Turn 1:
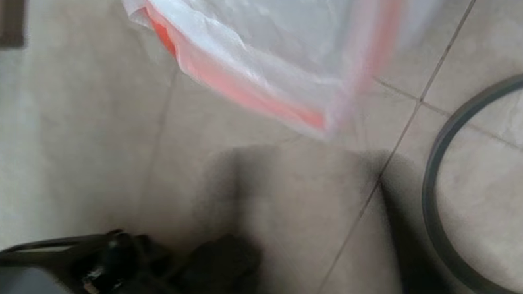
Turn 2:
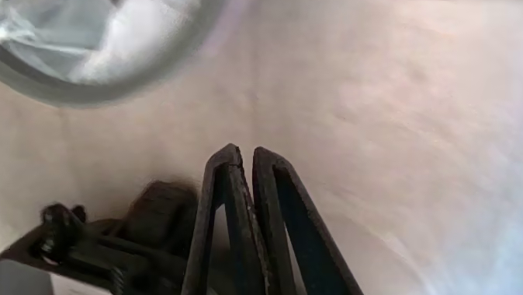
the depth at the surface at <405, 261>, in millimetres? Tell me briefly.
Roughly 673 millimetres from the viewpoint.

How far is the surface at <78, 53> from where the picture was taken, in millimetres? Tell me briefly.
378 millimetres from the camera.

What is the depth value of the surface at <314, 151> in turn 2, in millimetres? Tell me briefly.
About 638 millimetres.

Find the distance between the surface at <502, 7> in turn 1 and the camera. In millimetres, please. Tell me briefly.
Approximately 391 millimetres.

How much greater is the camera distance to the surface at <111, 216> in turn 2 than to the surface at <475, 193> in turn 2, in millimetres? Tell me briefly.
Roughly 180 millimetres.

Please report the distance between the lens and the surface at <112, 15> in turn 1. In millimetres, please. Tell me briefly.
About 610 millimetres.

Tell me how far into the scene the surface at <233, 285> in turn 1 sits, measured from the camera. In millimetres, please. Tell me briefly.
Approximately 500 millimetres.

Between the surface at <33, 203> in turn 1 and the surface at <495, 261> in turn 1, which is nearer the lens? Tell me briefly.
I'd say the surface at <495, 261> in turn 1.

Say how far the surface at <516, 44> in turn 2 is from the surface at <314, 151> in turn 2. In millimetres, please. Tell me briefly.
Around 243 millimetres.

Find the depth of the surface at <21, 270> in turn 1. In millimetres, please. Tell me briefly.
About 430 millimetres from the camera.

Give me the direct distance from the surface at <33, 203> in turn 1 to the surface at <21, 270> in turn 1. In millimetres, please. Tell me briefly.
About 413 millimetres, straight-line.

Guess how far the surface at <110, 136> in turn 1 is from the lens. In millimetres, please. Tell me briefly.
About 658 millimetres.

